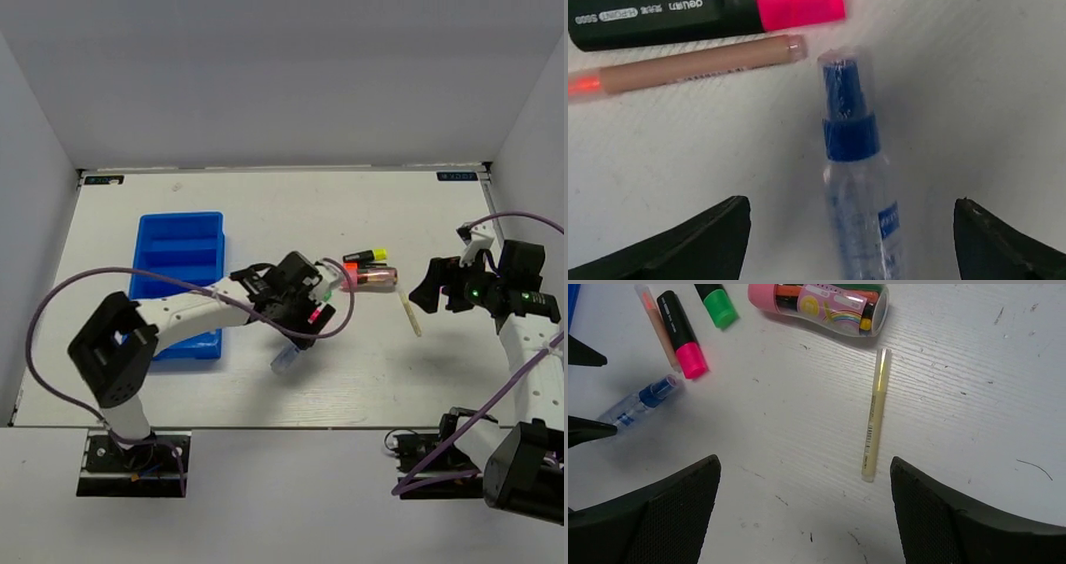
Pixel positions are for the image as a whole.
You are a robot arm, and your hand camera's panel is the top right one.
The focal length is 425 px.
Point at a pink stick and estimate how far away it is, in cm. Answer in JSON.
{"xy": [670, 76], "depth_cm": 17.1}
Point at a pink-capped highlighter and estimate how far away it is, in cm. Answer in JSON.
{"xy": [701, 1], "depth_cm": 15.5}
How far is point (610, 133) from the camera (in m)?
0.18
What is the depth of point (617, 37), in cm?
15.9
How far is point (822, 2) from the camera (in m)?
0.16
